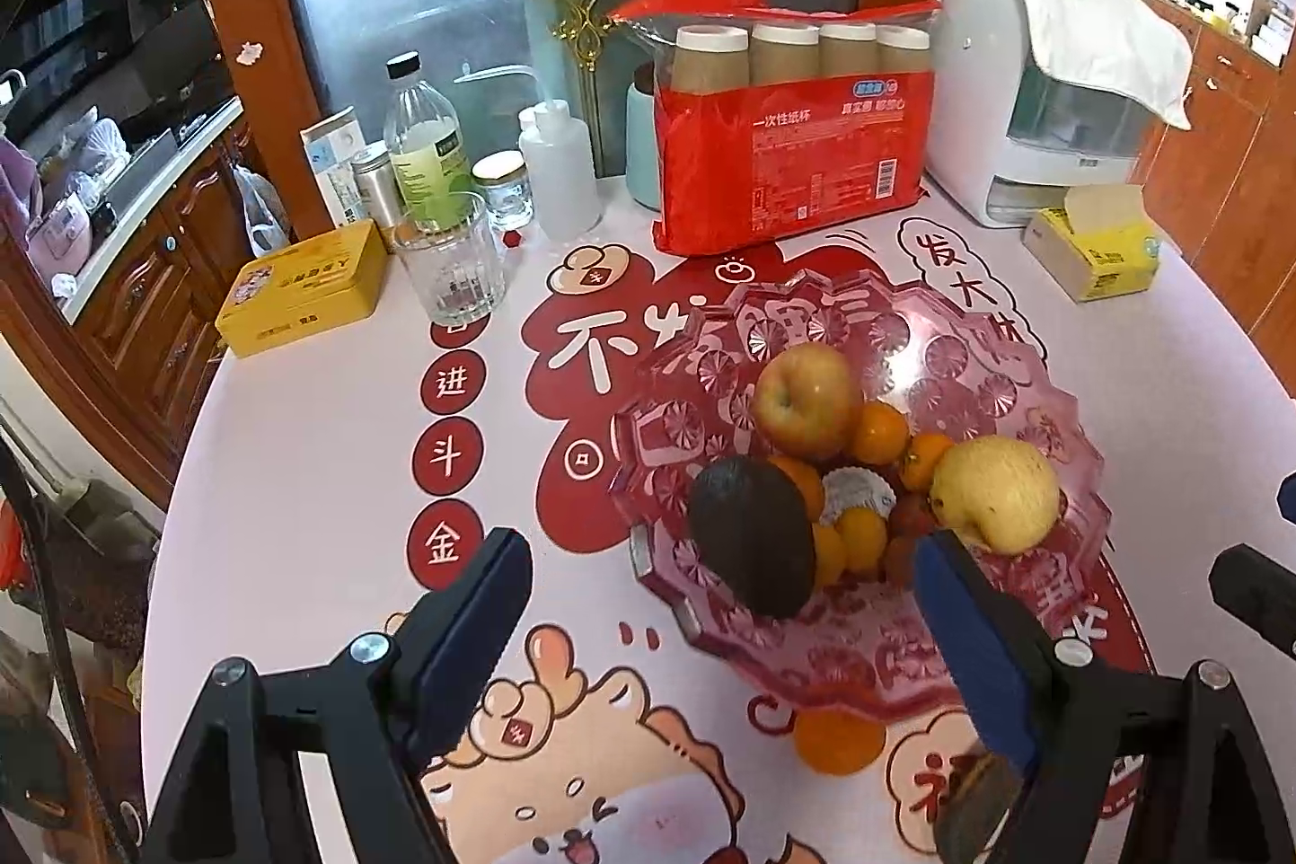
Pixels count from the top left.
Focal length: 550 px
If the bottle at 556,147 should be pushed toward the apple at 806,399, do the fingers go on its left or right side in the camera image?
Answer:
left
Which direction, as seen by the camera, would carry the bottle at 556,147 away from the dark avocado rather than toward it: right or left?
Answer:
left
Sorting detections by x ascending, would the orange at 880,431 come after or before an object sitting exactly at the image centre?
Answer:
after
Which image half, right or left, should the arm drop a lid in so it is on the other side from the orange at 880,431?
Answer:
left
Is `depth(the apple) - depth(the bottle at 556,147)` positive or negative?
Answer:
negative
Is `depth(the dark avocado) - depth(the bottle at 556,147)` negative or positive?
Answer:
negative
